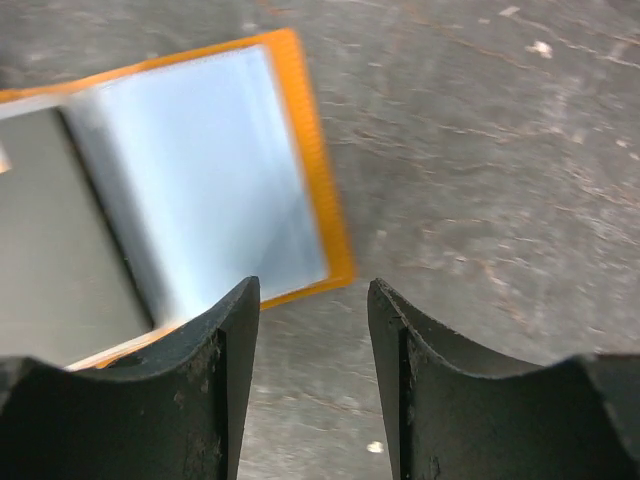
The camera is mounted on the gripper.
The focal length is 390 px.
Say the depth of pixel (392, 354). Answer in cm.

10.4

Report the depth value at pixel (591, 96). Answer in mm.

185

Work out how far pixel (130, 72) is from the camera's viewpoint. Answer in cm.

14.5

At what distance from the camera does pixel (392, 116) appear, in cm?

16.7

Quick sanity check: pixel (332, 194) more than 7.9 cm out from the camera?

yep

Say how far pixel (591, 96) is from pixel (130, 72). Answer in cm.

20.5

